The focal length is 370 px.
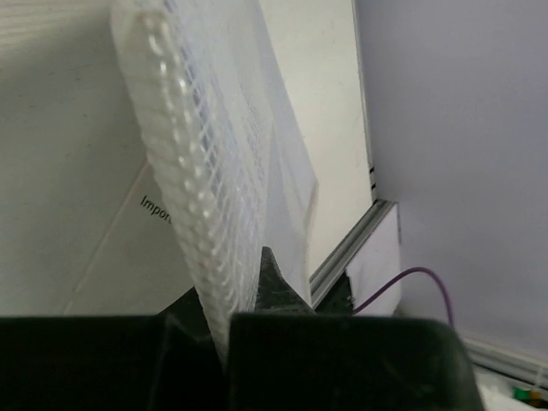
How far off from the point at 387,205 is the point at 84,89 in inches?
21.00

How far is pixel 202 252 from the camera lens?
0.068m

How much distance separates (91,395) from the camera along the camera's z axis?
2.9 centimetres

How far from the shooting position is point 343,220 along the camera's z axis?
0.504 m

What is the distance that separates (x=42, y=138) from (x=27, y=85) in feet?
0.091

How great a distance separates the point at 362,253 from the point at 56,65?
1.546 ft

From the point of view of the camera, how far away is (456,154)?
21.65 inches

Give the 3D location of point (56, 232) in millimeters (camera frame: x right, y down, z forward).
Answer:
(-126, 16, 212)

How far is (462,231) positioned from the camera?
0.608 meters

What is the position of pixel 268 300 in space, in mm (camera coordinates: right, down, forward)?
(-1, 23, 89)

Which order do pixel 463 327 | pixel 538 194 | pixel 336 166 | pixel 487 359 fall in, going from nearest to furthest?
pixel 336 166 → pixel 538 194 → pixel 487 359 → pixel 463 327

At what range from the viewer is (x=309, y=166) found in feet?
1.362

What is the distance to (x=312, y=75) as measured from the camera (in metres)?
0.399

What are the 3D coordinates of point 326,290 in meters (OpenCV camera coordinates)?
(0.068, 0.110, 0.481)

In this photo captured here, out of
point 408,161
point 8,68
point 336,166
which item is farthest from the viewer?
point 408,161

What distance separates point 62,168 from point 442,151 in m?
0.513

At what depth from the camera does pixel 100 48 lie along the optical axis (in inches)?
8.62

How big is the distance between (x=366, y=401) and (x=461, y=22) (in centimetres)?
54.2

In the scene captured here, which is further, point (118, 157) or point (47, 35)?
point (118, 157)

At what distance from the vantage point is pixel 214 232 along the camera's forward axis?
67mm

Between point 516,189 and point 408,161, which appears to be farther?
point 408,161

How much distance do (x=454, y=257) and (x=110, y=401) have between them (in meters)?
0.697

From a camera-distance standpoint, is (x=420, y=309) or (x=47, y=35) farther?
(x=420, y=309)
